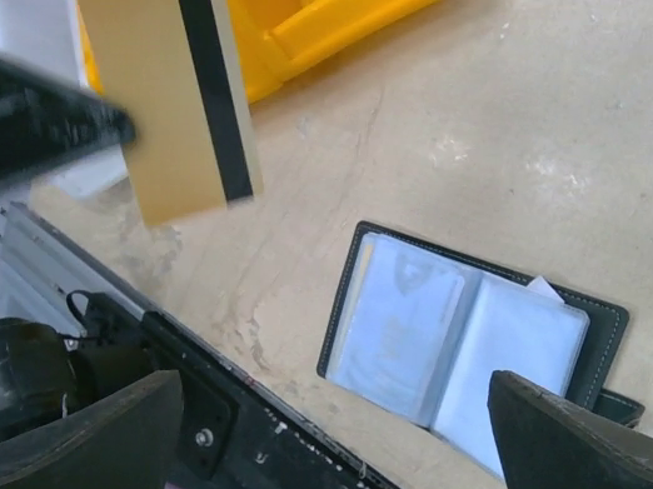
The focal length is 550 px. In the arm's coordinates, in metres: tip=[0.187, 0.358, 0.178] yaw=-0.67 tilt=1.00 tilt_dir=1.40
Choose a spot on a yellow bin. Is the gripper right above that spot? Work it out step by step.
Yellow bin: at (295, 21)
Going straight down, the gripper lands at: (518, 349)
Error right in the picture ≈ -0.106 m
Error up in the picture ≈ 0.179 m
Picture right, in the arm's axes = (cos(yaw), sin(yaw)) = (cos(-0.67), sin(-0.67)) = (0.784, -0.621)
Picture up, in the arm's axes = (-sin(yaw), cos(yaw)) = (0.621, 0.784)
Move = error right · picture right + error up · picture up = -0.106 · (0.784, -0.621) + 0.179 · (0.621, 0.784) = (0.028, 0.206) m
Goal = tip + move = (0.187, 0.358) + (0.028, 0.206) = (0.215, 0.564) m
Length of the move = √(0.028² + 0.206²) = 0.208 m
Lined up (within 0.02 m)? 0.208 ≥ 0.02, so no
